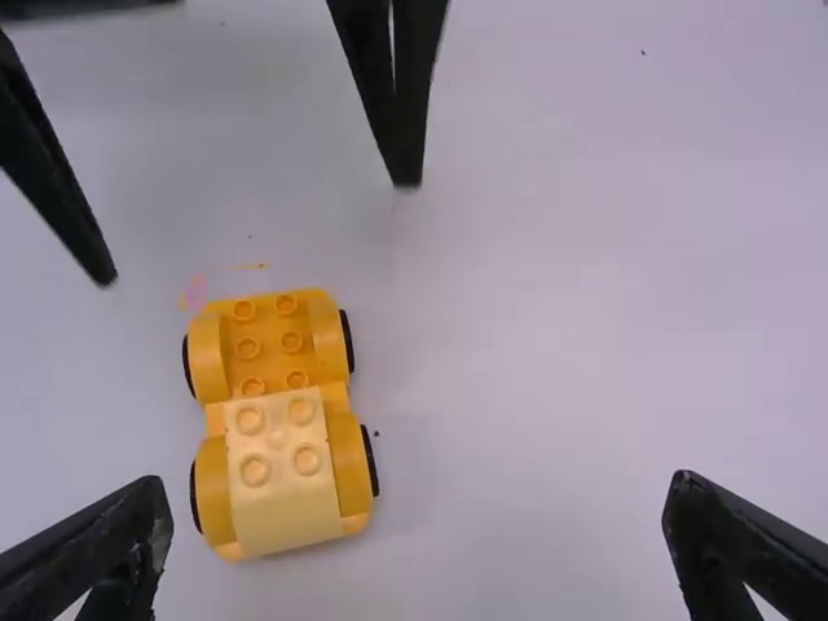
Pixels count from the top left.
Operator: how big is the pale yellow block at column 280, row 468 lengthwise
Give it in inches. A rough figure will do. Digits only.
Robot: 2
